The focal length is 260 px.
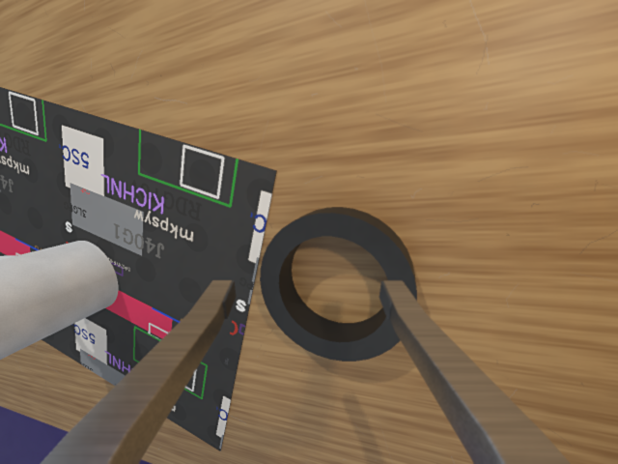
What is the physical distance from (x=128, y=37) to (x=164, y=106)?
58mm

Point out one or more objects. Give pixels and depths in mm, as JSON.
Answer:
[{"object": "mug", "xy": [51, 292], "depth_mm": 227}]

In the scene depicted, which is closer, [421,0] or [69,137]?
[421,0]

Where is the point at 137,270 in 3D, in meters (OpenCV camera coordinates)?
(-0.173, 0.038, 0.265)

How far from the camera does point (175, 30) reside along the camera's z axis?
191 millimetres

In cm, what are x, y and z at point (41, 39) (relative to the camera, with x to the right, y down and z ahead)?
(-23.8, -17.1, 23.4)

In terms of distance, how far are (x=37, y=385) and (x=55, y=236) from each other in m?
0.29

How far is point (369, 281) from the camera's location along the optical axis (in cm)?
18.9

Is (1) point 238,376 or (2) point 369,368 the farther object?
(1) point 238,376

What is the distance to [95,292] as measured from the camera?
0.851ft

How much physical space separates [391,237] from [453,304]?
0.217 ft

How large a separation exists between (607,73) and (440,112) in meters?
0.07

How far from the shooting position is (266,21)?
16.9cm

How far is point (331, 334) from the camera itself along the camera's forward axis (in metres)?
0.19

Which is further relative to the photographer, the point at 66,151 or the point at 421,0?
the point at 66,151

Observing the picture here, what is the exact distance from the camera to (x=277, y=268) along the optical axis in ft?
0.60

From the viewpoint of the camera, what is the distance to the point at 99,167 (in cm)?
24.7

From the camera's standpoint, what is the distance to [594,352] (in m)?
0.15
